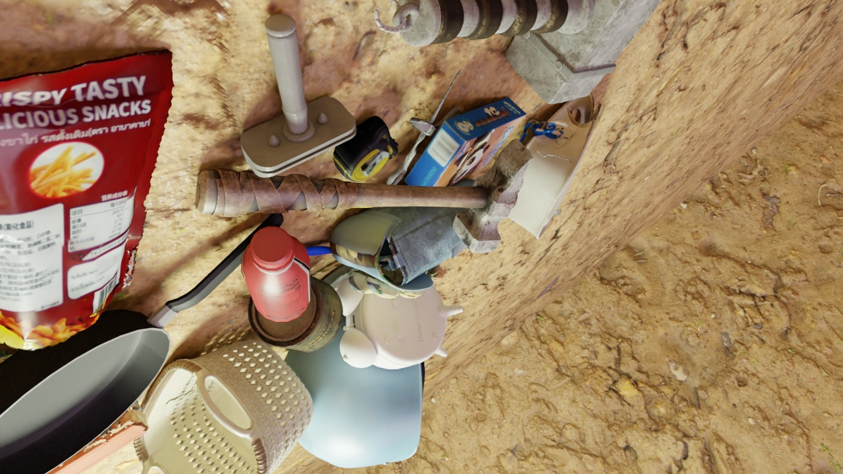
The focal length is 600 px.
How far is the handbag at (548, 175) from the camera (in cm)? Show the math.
Endpoints: (591, 95), (532, 235)
True span ≈ 21.9 cm
Span in pixels = √((591 − 532)² + (235 − 95)²) = 152 px
Distance from the camera = focal length × true span ÷ span in pixels = 600 × 21.9 ÷ 152 = 86.4 cm
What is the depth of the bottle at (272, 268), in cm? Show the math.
Endpoints: (275, 226), (276, 322)
True span ≈ 9.2 cm
Span in pixels = √((276 − 275)² + (322 − 226)²) = 96 px
Distance from the camera = focal length × true span ÷ span in pixels = 600 × 9.2 ÷ 96 = 57.5 cm
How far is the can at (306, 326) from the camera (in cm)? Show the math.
Endpoints: (248, 315), (342, 315)
True span ≈ 11.1 cm
Span in pixels = 342 − 248 = 94 px
Distance from the camera = focal length × true span ÷ span in pixels = 600 × 11.1 ÷ 94 = 70.9 cm
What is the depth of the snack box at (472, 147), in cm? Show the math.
Endpoints: (405, 182), (525, 113)
True span ≈ 15.3 cm
Span in pixels = √((525 − 405)² + (182 − 113)²) = 138 px
Distance from the camera = focal length × true span ÷ span in pixels = 600 × 15.3 ÷ 138 = 66.5 cm
